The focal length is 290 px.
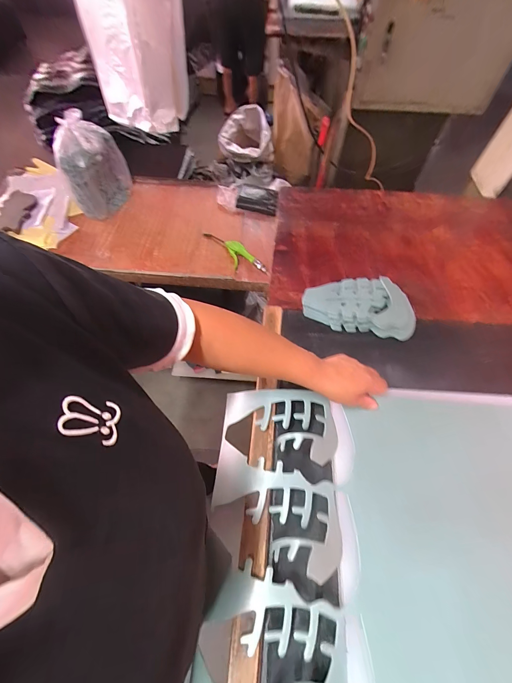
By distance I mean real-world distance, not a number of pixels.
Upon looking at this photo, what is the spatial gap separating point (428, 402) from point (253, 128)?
224.1 centimetres

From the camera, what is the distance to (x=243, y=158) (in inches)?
79.88

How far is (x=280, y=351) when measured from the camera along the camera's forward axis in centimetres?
38.1

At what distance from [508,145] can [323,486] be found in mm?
950

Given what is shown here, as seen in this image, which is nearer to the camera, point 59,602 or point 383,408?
point 59,602

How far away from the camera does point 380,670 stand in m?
0.37

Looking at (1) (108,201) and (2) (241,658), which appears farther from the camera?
(1) (108,201)

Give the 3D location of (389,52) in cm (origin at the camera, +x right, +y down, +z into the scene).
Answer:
(52.5, -113.2, 114.9)

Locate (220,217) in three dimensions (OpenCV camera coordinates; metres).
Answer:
(-0.127, -0.446, 1.058)

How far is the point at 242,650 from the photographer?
1.077ft

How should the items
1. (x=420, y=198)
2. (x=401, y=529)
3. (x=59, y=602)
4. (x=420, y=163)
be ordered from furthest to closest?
(x=420, y=163), (x=420, y=198), (x=401, y=529), (x=59, y=602)

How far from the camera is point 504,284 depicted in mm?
613

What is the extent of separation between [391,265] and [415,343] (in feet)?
0.66

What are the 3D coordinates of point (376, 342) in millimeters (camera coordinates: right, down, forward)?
(222, 2, 538)

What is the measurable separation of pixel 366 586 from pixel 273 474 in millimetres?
210

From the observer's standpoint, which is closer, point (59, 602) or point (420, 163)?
point (59, 602)

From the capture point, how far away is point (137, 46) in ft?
2.00

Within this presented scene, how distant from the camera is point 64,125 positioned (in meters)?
0.87

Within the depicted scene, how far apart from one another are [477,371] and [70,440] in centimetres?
59.7

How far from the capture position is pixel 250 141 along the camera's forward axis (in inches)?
85.14

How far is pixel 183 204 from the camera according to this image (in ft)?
3.59

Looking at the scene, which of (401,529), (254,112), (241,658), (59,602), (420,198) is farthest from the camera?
(254,112)

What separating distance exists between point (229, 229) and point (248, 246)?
0.09 metres
